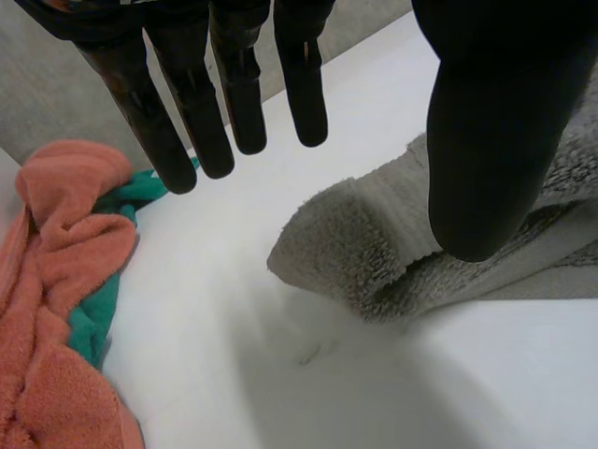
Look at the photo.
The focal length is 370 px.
Report the point-to-point distance between pixel <152, 390> and pixel <359, 78>. Measure in mm. No need to be exact. Return JSON.
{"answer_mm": 482}
What depth would a depth sensor at the camera report for pixel <271, 178>? Measure in mm. No need to be exact. Return JSON.
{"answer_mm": 408}
What's the depth of pixel <65, 245> in this frame? Measure in mm. No need to be exact. Return JSON.
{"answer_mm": 388}
